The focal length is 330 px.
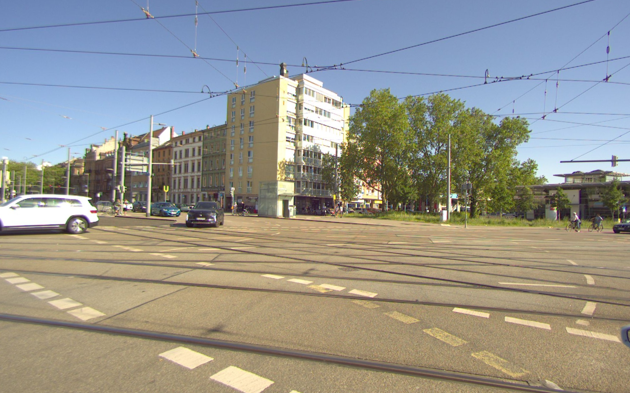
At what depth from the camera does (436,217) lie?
39458 millimetres

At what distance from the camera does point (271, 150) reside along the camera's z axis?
5656cm

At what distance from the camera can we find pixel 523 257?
32.1ft

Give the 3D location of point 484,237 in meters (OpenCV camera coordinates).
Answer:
(8.52, 1.97, 16.33)

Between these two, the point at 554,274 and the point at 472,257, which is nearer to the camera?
the point at 554,274

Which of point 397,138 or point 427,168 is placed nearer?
point 397,138

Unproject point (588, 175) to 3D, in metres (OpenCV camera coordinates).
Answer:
(59.15, -4.37, 70.32)

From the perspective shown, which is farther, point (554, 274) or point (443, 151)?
point (443, 151)

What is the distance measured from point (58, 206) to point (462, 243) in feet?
55.4

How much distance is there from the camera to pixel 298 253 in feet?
30.9

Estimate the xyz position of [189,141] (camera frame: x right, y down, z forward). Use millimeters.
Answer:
(-28854, -12123, 75789)

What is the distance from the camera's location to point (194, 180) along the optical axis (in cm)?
7371

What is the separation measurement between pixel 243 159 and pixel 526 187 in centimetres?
5001

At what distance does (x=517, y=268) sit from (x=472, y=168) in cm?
5673

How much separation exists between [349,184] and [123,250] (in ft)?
134

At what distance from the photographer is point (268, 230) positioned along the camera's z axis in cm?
1730

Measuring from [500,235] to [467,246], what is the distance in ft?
22.6

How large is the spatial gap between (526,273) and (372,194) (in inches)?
2848

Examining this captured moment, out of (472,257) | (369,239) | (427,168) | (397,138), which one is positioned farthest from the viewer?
(427,168)

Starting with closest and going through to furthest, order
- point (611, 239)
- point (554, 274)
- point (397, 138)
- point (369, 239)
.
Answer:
point (554, 274) < point (369, 239) < point (611, 239) < point (397, 138)

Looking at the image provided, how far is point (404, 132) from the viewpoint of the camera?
47943mm

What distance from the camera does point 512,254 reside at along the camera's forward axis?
1044cm

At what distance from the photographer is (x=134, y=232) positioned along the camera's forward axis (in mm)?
14102
